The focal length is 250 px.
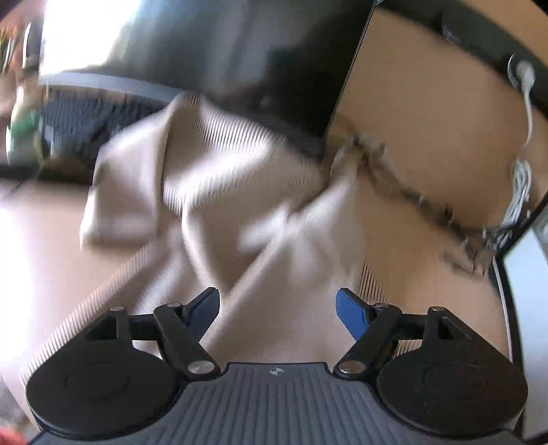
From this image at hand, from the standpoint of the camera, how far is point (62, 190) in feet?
0.689

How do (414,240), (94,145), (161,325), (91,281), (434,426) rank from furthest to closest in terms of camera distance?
(414,240)
(94,145)
(91,281)
(161,325)
(434,426)

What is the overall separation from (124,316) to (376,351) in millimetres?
84

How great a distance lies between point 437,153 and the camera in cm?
30.1

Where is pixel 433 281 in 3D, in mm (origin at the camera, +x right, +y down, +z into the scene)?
(173, 51, 246)

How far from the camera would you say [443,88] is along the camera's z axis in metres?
0.245

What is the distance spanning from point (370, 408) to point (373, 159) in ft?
1.142

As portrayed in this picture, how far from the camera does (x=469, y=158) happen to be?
28.2 cm

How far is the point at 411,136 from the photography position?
0.305 meters

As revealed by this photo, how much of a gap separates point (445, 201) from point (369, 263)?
0.206m

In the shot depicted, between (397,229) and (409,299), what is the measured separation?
100mm

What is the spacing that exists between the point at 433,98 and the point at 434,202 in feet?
0.516

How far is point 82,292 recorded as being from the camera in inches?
5.98

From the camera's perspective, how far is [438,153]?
30.1 centimetres

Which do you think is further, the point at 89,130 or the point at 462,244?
the point at 462,244

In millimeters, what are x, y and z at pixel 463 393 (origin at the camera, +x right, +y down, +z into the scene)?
(42, 36, 39)

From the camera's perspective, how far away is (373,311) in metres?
0.097

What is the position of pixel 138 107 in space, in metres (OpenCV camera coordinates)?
(-0.188, -0.171, 0.272)

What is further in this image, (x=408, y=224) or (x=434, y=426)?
(x=408, y=224)

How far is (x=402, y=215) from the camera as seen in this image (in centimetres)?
31.3

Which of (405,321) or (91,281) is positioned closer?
(405,321)

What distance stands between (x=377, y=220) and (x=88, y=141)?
359mm

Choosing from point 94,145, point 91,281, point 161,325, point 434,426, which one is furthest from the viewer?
point 94,145
